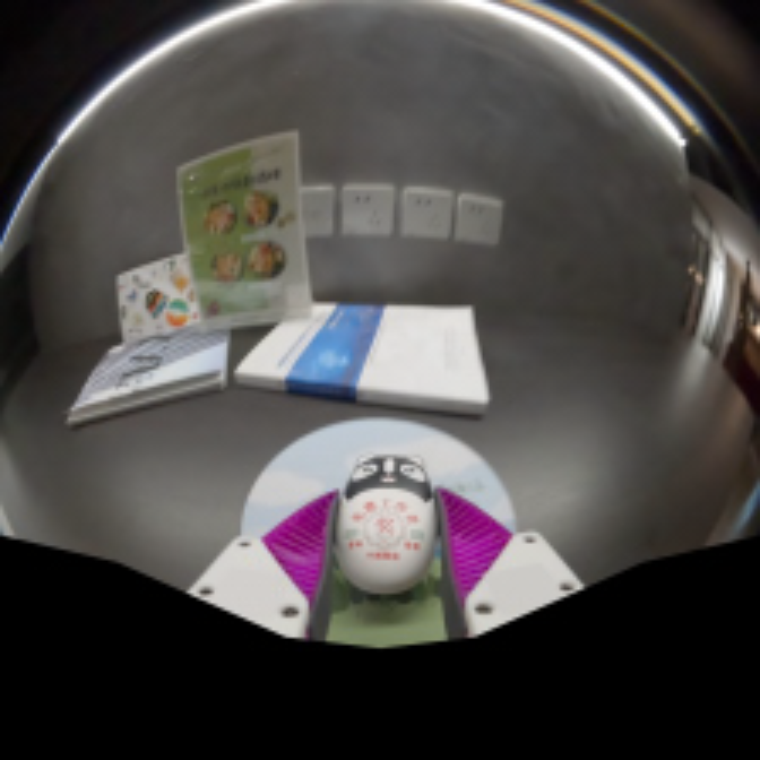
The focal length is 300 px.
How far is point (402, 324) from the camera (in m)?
0.449
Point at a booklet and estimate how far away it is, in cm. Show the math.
Pixel: (419, 357)
Edge pixels: (245, 359), (480, 359)
Apparent span = 480 - 245 = 235 px
Physical span: about 30.5 cm
Distance from the camera = focal length * physical span / apparent span = 300 * 30.5 / 235 = 38.9 cm
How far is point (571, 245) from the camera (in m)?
0.500
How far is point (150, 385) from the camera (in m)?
0.301
